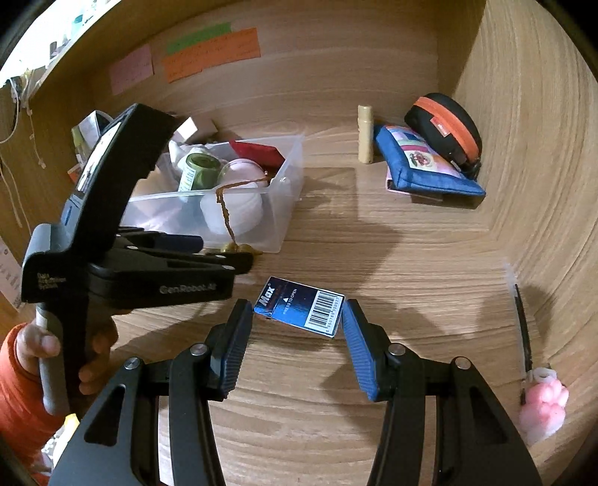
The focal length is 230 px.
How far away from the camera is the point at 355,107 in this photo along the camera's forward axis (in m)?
0.343

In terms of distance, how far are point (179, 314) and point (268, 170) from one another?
0.194 m

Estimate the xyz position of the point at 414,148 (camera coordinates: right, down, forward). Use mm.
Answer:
(150, -126, 243)

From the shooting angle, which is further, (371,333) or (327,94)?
(327,94)

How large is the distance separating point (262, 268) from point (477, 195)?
266 mm

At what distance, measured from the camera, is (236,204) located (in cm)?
19.0

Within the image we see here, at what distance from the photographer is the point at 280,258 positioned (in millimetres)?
220

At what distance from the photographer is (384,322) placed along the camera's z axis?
15.6cm

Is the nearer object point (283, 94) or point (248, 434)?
point (248, 434)

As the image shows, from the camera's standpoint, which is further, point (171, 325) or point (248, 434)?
point (171, 325)

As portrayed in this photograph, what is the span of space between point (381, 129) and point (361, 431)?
0.388 metres

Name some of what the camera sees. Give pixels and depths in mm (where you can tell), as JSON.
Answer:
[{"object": "wooden tabletop", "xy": [374, 262], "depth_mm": 202}, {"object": "pink paw-shaped topper", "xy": [544, 411]}, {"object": "blue zip pouch", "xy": [422, 165], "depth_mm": 226}, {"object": "cream tube", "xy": [365, 135], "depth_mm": 327}, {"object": "small blue staple box", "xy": [299, 312], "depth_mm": 119}, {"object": "dark pen", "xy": [523, 329]}]

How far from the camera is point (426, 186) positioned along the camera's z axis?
22.0cm

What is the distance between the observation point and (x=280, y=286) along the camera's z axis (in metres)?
0.131

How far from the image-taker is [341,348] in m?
0.146

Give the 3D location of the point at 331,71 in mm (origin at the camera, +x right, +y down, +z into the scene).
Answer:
(61, -300, 304)

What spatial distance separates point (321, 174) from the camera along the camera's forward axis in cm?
35.0

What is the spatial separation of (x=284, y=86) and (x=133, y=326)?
0.419 m
